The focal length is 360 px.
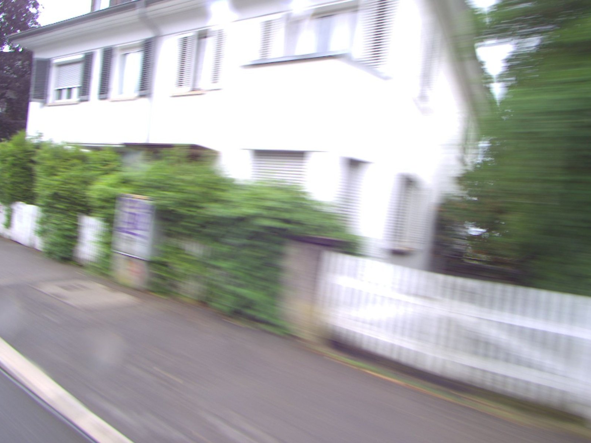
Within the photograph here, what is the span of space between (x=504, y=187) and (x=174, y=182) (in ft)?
15.7

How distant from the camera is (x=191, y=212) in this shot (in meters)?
5.47

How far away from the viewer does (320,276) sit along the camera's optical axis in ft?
14.4

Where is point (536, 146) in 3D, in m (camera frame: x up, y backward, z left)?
(0.56, -2.78, -1.88)

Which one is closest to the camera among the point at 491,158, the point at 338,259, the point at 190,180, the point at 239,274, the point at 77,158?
the point at 491,158

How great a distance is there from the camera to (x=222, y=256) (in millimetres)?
5408

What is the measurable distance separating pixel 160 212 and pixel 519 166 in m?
4.98

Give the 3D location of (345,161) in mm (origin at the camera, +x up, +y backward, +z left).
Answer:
(1049, -6601, -911)

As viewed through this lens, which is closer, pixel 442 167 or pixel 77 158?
pixel 77 158

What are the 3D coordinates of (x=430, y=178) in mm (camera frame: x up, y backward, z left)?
(1047, -9110, -3431)

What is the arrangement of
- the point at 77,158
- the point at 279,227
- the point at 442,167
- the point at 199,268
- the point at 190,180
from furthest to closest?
1. the point at 442,167
2. the point at 77,158
3. the point at 190,180
4. the point at 199,268
5. the point at 279,227

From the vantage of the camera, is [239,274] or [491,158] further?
[239,274]

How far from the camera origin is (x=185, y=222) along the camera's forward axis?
18.7 feet

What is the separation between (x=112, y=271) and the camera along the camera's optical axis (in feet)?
21.9

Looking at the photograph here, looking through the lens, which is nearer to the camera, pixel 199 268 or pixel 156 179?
pixel 199 268

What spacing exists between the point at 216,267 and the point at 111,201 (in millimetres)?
2699

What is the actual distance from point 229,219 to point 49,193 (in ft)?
16.5

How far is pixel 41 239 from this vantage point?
29.4 ft

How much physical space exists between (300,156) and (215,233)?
232cm

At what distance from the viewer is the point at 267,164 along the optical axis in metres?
7.10

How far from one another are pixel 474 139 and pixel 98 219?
704 cm

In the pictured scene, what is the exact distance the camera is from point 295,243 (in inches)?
183

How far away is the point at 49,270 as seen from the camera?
693cm
